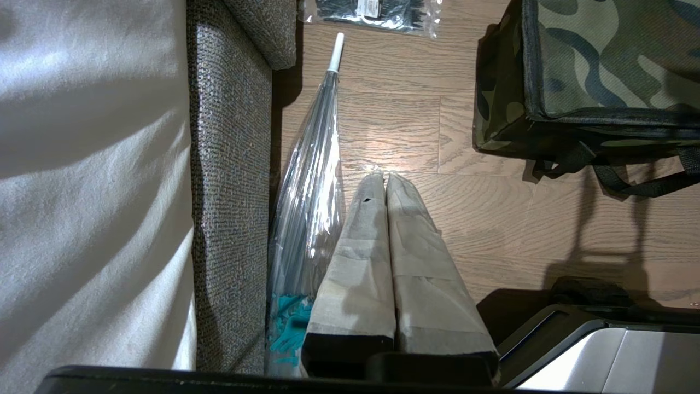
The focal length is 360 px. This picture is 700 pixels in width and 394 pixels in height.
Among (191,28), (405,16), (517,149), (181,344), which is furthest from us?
(405,16)

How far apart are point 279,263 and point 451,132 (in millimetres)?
357

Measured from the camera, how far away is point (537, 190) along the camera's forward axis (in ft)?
1.932

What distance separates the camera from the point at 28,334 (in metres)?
0.137

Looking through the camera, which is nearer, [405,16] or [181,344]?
[181,344]

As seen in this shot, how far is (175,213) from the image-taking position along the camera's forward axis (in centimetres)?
24.3

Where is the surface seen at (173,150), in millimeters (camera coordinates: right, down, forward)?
(-122, -37, 239)

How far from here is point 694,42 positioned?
16.28 inches

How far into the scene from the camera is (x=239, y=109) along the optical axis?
1.146ft

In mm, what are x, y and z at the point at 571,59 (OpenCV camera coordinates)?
(259, -170, 408)

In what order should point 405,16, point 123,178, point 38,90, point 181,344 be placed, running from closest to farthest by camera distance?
1. point 38,90
2. point 123,178
3. point 181,344
4. point 405,16

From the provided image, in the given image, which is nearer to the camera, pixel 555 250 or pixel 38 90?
pixel 38 90

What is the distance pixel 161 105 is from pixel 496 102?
444mm

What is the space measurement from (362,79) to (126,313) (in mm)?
513

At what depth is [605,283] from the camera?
0.586m

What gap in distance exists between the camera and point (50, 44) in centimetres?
14.4

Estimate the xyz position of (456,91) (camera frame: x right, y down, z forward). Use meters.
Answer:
(0.181, -0.193, 0.597)

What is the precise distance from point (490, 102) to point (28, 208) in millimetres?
542

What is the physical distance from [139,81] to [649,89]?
0.520 metres

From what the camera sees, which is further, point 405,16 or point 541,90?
point 405,16

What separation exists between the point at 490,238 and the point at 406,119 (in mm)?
246

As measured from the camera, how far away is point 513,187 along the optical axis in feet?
1.936

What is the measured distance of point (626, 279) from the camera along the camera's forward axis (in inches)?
23.13
